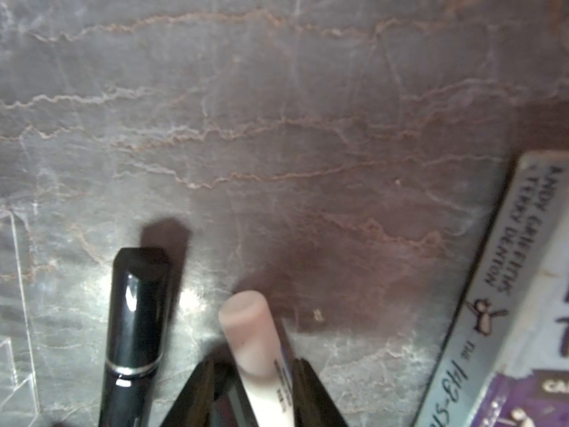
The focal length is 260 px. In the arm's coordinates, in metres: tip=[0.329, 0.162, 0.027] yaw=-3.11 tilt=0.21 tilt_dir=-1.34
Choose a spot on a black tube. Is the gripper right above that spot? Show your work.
Black tube: at (236, 424)
Spot straight below the gripper: (250, 376)
Gap right in the picture ≈ -0.006 m
Gap up in the picture ≈ -0.025 m
Picture right, in the arm's axes = (cos(yaw), sin(yaw)) = (cos(-3.11), sin(-3.11)) = (-1.000, -0.032)
Picture up, in the arm's axes = (-sin(yaw), cos(yaw)) = (0.032, -1.000)
Move = gap right × picture right + gap up × picture up = -0.006 × (-1.000, -0.032) + (-0.025) × (0.032, -1.000) = (0.005, 0.025) m
New position = tip + move = (0.329, 0.162) + (0.005, 0.025) = (0.334, 0.187) m
Distance to move = √(0.005² + 0.025²) = 0.025 m
Lined up (within 0.02 m)? 0.025 ≥ 0.02, so no
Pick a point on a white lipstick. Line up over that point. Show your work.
White lipstick: at (260, 363)
Spot straight below the gripper: (250, 376)
Gap right in the picture ≈ 0.003 m
Gap up in the picture ≈ 0.005 m
Picture right, in the arm's axes = (cos(yaw), sin(yaw)) = (cos(-3.11), sin(-3.11)) = (-1.000, -0.032)
Picture up, in the arm's axes = (-sin(yaw), cos(yaw)) = (0.032, -1.000)
Move = gap right × picture right + gap up × picture up = 0.003 × (-1.000, -0.032) + 0.005 × (0.032, -1.000) = (-0.003, -0.005) m
New position = tip + move = (0.329, 0.162) + (-0.003, -0.005) = (0.326, 0.157) m
Distance to move = √((-0.003)² + (-0.005)²) = 0.006 m
Lined up before the move (within 0.02 m)? 0.006 < 0.02, so yes
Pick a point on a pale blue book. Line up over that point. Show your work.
Pale blue book: at (547, 322)
Spot straight below the gripper: (250, 376)
Gap right in the picture ≈ 0.093 m
Gap up in the picture ≈ 0.026 m
Picture right, in the arm's axes = (cos(yaw), sin(yaw)) = (cos(-3.11), sin(-3.11)) = (-1.000, -0.032)
Picture up, in the arm's axes = (-sin(yaw), cos(yaw)) = (0.032, -1.000)
Move = gap right × picture right + gap up × picture up = 0.093 × (-1.000, -0.032) + 0.026 × (0.032, -1.000) = (-0.092, -0.029) m
New position = tip + move = (0.329, 0.162) + (-0.092, -0.029) = (0.237, 0.133) m
Distance to move = √((-0.092)² + (-0.029)²) = 0.096 m
Lined up before the move (within 0.02 m)? 0.096 ≥ 0.02, so no
